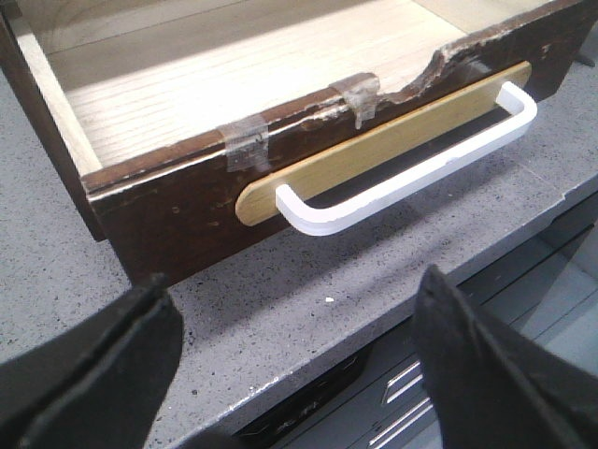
pixel column 468, row 384 observed depth (inches)	3.5
pixel column 179, row 290 → pixel column 468, row 384 length (inches)	11.7
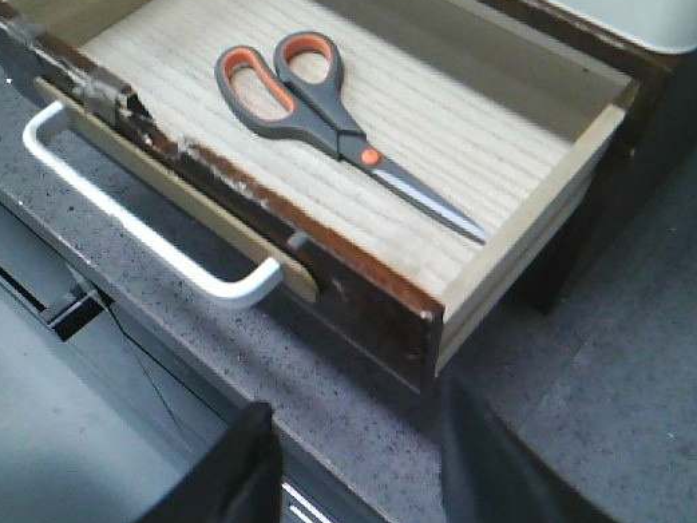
pixel column 609, row 333 observed depth (inches)	17.3
pixel column 486, row 463 → pixel column 609, row 333 length (inches)	15.1
